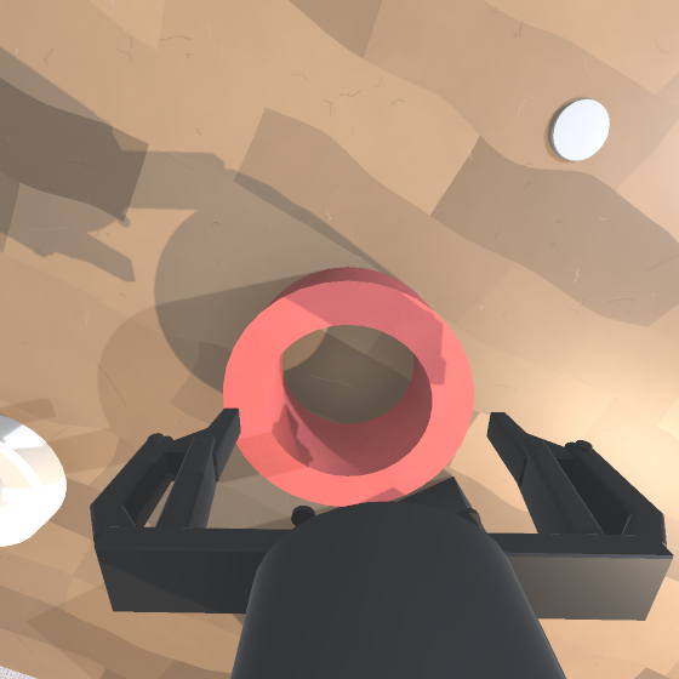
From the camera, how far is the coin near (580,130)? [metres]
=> 0.168
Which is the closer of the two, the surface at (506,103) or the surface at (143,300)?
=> surface at (506,103)
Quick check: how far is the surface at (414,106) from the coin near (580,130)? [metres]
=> 0.078
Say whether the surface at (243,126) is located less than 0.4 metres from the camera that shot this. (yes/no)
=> yes
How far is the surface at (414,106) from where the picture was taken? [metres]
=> 0.168
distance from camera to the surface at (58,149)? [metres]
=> 0.177
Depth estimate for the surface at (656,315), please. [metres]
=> 0.195
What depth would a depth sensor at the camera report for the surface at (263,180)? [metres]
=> 0.179
